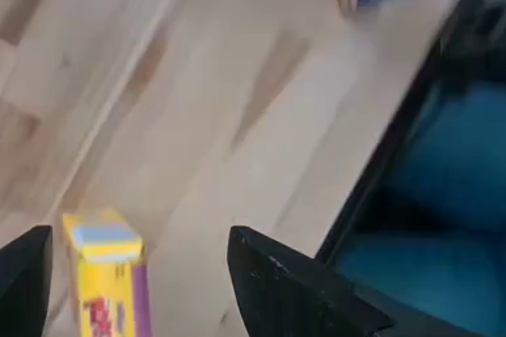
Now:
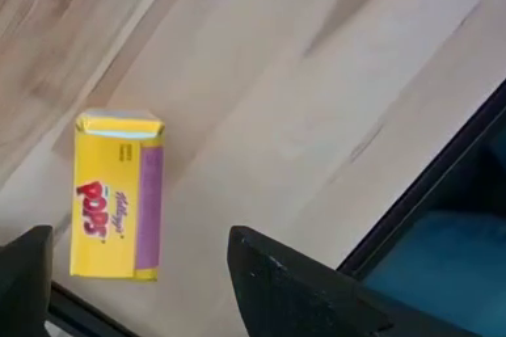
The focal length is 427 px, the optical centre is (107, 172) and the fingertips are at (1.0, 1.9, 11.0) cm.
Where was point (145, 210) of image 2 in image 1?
[139, 311]
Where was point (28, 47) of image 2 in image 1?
[3, 168]
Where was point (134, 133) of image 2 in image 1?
[123, 253]
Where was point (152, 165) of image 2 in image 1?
[140, 275]
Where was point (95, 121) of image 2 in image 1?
[89, 246]
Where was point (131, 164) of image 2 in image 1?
[125, 278]
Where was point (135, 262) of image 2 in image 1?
out of view
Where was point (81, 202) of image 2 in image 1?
[88, 314]
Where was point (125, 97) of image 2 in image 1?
[92, 200]
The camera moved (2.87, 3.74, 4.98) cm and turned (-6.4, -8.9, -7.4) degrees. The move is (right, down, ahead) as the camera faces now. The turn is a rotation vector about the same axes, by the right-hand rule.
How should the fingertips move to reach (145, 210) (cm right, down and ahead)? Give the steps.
Match in image 1: (139, 311)
Lens distortion: small
With the camera's turn undone = (139, 311) rotated by (6.4, 8.9, 7.4) degrees = (190, 269)
Parallax in y = 269 - 210 = 59 px
Pixels from centre = 269 - 172 = 97 px
Depth = (focal length * move down - pixels from centre * move ahead) / parallax = (427 * 3.74 - 97 * 4.98) / 59 = (1596.98 - 483.06) / 59 = 1113.92 / 59 = 18.9 cm
Right of the camera = (x - centre x) * depth / focal length = (145 - 107) * 18.9 / 427 = 1.7 cm
Down from the camera = (y - centre y) * depth / focal length = (210 - 172) * 18.9 / 427 = 1.7 cm
From the fingertips = (right, down, depth) - fingertips = (1.7, 1.7, 18.9) - (1.0, 1.9, 11.0) = (0.7, -0.2, 7.9) cm
Would the fingertips close on that exact spot? no
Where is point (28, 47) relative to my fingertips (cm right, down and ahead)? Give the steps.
Match in image 1: (3, 168)
Lens distortion: small
With the camera's turn undone = (3, 168) rotated by (6.4, 8.9, 7.4) degrees = (75, 112)
Parallax in y = 112 - 47 = 65 px
Pixels from centre = 112 - 172 = -60 px
Depth = (focal length * move down - pixels from centre * move ahead) / parallax = (427 * 3.74 - (-60) * 4.98) / 65 = (1596.98 - (-298.8)) / 65 = 1895.78 / 65 = 29.2 cm
Right of the camera = (x - centre x) * depth / focal length = (28 - 107) * 29.2 / 427 = -5.4 cm
Down from the camera = (y - centre y) * depth / focal length = (47 - 172) * 29.2 / 427 = -8.5 cm
From the fingertips = (right, down, depth) - fingertips = (-5.4, -8.5, 29.2) - (1.0, 1.9, 11.0) = (-6.4, -10.4, 18.2) cm
Would the fingertips close on that exact spot? no
